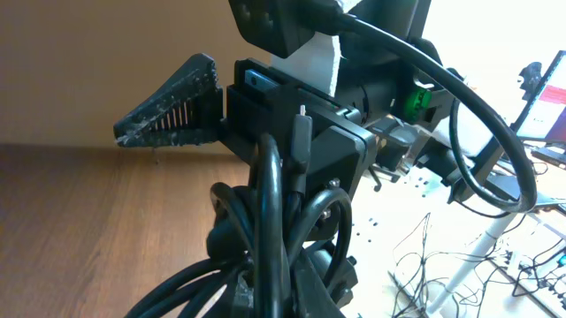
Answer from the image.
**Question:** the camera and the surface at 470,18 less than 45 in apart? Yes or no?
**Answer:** No

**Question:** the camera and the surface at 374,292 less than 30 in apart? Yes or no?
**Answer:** No

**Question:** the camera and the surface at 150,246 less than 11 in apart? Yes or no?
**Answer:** No

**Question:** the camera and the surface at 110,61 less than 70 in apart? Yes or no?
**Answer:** Yes

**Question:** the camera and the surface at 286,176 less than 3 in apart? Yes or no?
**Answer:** No

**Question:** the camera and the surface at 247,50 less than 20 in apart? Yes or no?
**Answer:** No

